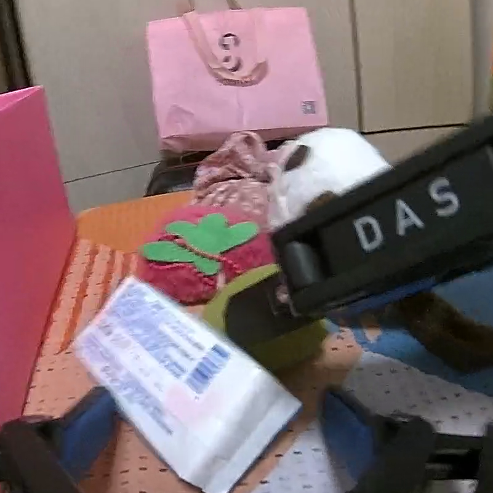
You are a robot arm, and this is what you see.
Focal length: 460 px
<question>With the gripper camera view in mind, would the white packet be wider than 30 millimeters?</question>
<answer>Yes.</answer>
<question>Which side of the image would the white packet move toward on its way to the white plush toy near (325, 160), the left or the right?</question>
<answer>Right.</answer>
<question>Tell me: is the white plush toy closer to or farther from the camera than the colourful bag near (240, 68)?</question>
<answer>Closer.</answer>
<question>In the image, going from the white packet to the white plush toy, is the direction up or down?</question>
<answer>Up.</answer>
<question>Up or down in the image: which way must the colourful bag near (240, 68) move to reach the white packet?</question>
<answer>Down.</answer>
